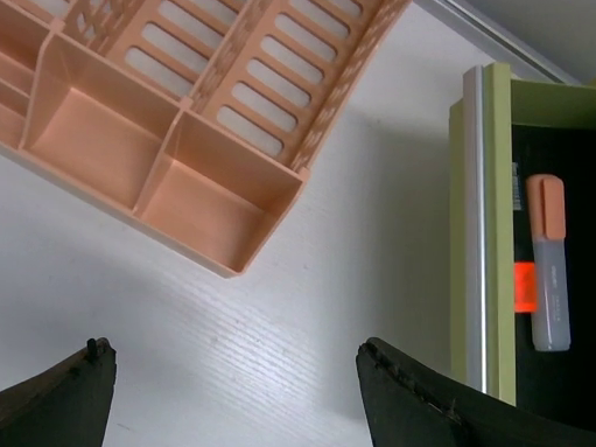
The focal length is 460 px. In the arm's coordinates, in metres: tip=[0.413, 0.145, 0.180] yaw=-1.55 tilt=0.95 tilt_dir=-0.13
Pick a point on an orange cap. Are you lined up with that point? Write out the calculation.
Orange cap: pixel (545, 189)
Spot straight below the gripper: (185, 335)
Gap right in the picture ≈ 0.235 m
Gap up in the picture ≈ 0.096 m
Picture right, in the arm's axes = (cos(yaw), sin(yaw)) = (cos(-1.55), sin(-1.55)) = (0.021, -1.000)
Picture up, in the arm's axes = (-sin(yaw), cos(yaw)) = (1.000, 0.021)
Move = gap right × picture right + gap up × picture up = 0.235 × (0.021, -1.000) + 0.096 × (1.000, 0.021) = (0.101, -0.233) m
New position = tip + move = (0.413, 0.145) + (0.101, -0.233) = (0.514, -0.088) m
Length of the move = √(0.101² + (-0.233)²) = 0.254 m
Lined up (within 0.02 m)? 0.254 ≥ 0.02, so no
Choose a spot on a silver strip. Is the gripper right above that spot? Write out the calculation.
Silver strip: pixel (475, 76)
Spot straight below the gripper: (185, 335)
Gap right in the picture ≈ 0.155 m
Gap up in the picture ≈ 0.148 m
Picture right, in the arm's axes = (cos(yaw), sin(yaw)) = (cos(-1.55), sin(-1.55)) = (0.021, -1.000)
Picture up, in the arm's axes = (-sin(yaw), cos(yaw)) = (1.000, 0.021)
Move = gap right × picture right + gap up × picture up = 0.155 × (0.021, -1.000) + 0.148 × (1.000, 0.021) = (0.151, -0.152) m
New position = tip + move = (0.413, 0.145) + (0.151, -0.152) = (0.564, -0.007) m
Length of the move = √(0.151² + (-0.152)²) = 0.214 m
Lined up (within 0.02 m)? 0.214 ≥ 0.02, so no
